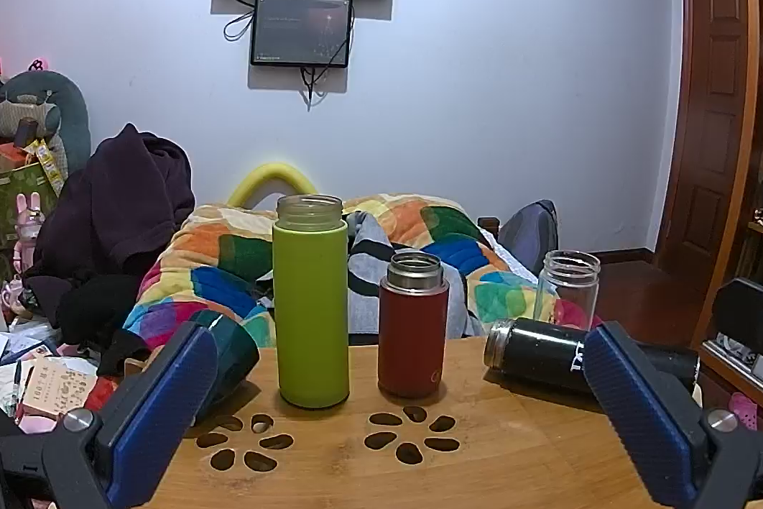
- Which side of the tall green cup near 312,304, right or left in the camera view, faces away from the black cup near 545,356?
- left
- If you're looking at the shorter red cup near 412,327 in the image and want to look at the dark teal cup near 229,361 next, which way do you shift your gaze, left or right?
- left
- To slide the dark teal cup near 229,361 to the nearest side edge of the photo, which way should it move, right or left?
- left
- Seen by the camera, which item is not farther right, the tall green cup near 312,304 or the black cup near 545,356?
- the tall green cup
